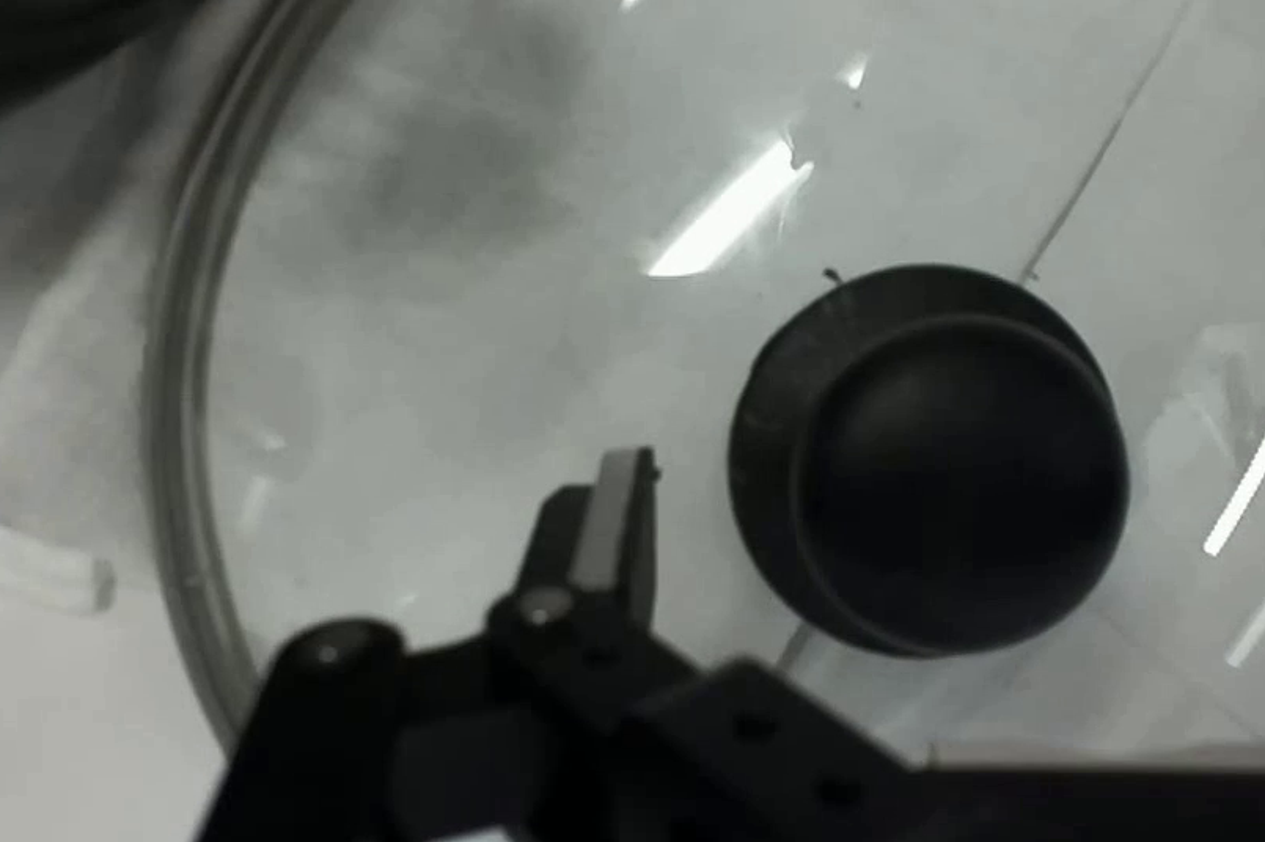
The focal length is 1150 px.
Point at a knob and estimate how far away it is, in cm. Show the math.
Location: (967, 484)
Endpoints: (893, 268), (958, 654)
Span in the image = √((958 - 893)² + (654 - 268)²) = 391 px
Real span ≈ 6.3 cm
Distance from the camera = focal length · real span / span in the image = 1150 · 6.3 / 391 = 18.5 cm
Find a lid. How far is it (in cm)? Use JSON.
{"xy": [447, 344], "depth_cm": 20.7}
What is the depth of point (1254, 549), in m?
0.217
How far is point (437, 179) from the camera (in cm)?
20.4
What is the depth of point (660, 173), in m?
0.206
